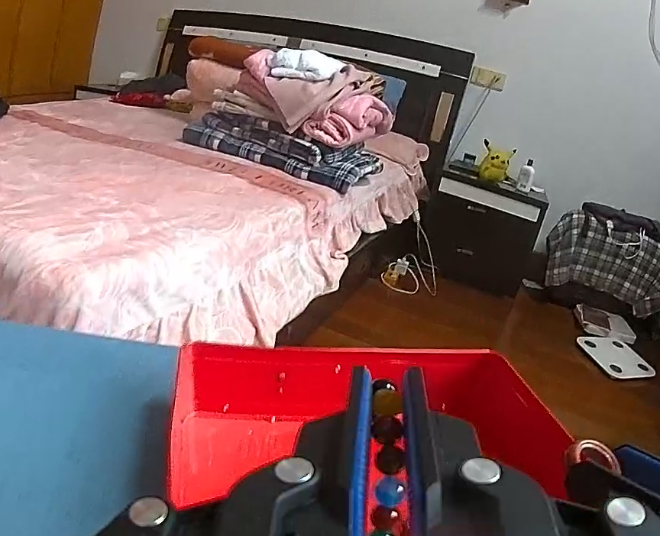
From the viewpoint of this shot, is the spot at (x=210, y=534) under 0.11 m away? yes
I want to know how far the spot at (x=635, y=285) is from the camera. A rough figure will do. 1.8 m
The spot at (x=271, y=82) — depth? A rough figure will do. 1.3 m
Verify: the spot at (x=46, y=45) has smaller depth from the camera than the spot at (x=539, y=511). no
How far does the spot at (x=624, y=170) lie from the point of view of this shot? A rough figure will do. 1.9 m
